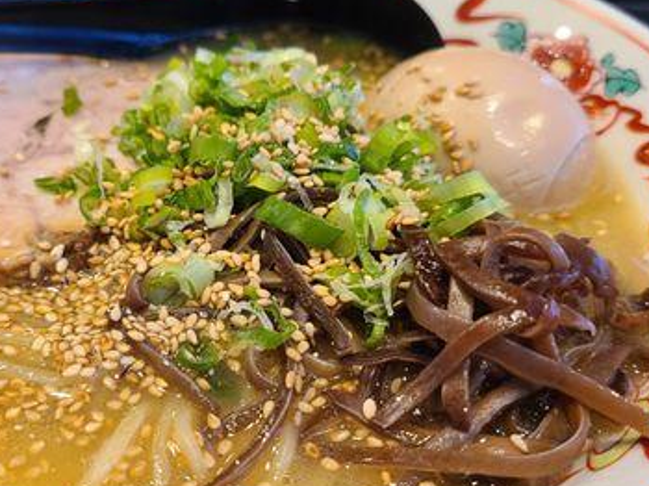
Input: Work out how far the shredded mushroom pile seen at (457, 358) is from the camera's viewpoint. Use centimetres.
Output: 23.2 cm
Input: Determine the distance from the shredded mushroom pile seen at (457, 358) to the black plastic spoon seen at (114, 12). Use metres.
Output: 0.139 m
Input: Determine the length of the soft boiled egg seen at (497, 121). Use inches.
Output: 2.0 in
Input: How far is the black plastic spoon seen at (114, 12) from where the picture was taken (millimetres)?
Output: 319 mm
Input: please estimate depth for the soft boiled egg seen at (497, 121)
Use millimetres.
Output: 288 mm
